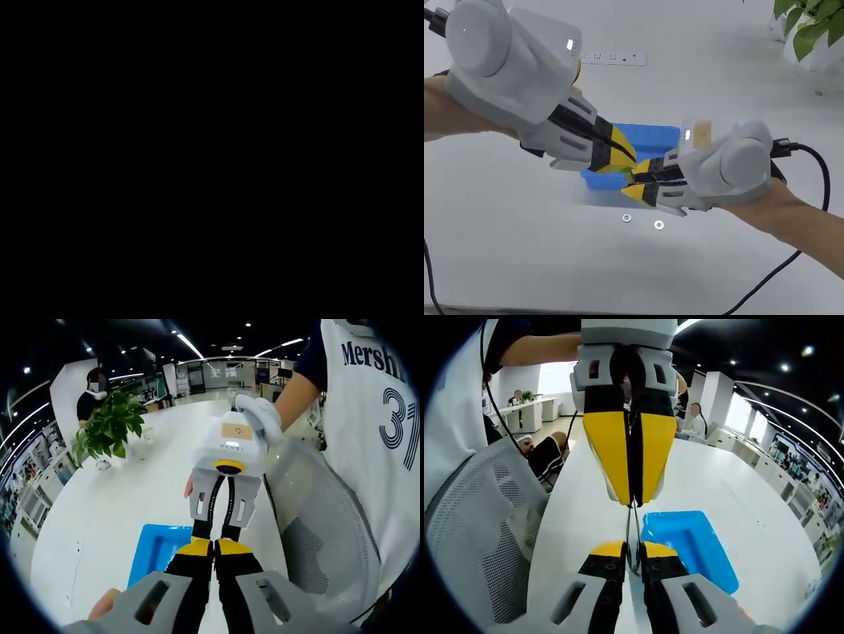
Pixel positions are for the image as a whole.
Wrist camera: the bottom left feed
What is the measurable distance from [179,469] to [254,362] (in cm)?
621.4

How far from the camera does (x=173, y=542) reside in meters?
0.281

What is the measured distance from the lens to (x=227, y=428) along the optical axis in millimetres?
110

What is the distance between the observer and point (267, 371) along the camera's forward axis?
403.9 cm

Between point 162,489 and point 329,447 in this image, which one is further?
point 162,489

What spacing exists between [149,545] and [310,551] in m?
0.364

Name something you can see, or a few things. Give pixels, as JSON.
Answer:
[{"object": "mesh chair", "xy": [316, 536]}]

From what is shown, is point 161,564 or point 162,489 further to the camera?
point 162,489

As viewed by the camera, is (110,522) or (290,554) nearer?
(290,554)

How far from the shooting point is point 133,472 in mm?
515

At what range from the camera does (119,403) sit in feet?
1.402

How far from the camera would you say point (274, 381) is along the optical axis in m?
3.973

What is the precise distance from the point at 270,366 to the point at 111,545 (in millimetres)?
6391

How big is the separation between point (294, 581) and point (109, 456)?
0.724 meters

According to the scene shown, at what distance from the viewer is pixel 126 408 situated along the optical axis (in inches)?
16.99

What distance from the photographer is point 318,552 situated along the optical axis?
0.204 m

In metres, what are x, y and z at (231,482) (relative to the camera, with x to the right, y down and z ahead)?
(0.023, 0.007, 0.170)

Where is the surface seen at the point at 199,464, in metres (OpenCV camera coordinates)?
(-0.013, -0.012, 0.131)
